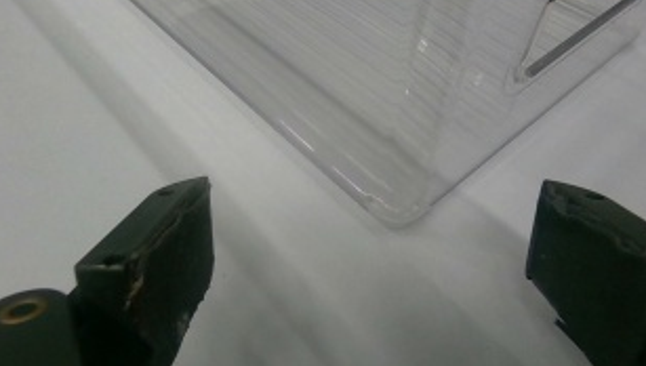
I'd like the distance from the camera to the surface at column 74, row 87.
Answer:
16.9 cm
When you look at this photo, can you tell me which of the two, the surface at column 564, row 125 or the surface at column 333, row 362, is positioned farther away from the camera that took it?
Answer:
The surface at column 564, row 125
Between the surface at column 95, row 343 and the surface at column 285, row 341, which is nearer the lens?
Answer:
The surface at column 95, row 343
Tell me the distance between the camera and the surface at column 491, row 358.
Answer:
11.1 cm
What's the length of the vector from the surface at column 333, row 362 to the surface at column 95, row 343?
Answer:
5.9 cm
Determine whether the surface at column 142, row 108 is positioned at a distance of less than 10 cm from the camera. Yes or no?
Answer:
No
